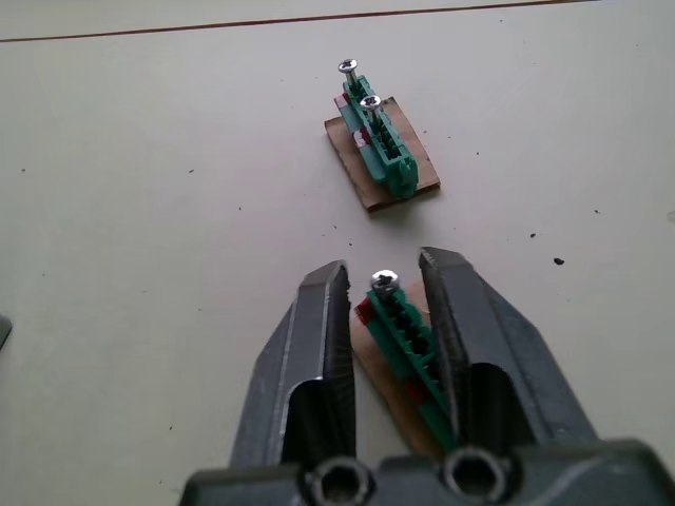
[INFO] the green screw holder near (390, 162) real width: 13 millimeters
